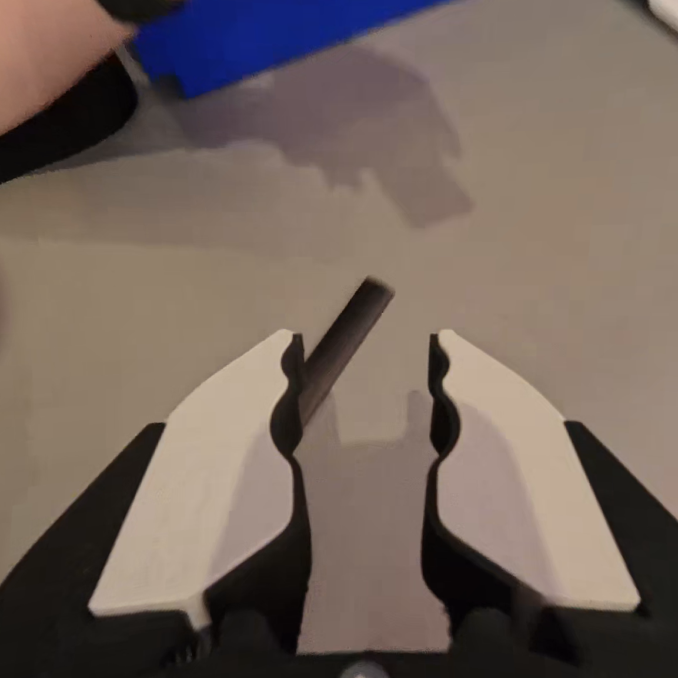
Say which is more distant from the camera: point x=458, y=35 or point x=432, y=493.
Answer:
point x=458, y=35
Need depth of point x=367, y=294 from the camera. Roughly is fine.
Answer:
11 inches
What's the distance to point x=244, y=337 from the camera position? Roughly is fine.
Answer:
11 inches
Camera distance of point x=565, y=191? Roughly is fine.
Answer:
12 inches
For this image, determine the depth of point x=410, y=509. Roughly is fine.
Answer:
9 inches
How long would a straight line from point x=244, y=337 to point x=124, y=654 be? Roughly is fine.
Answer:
8 inches
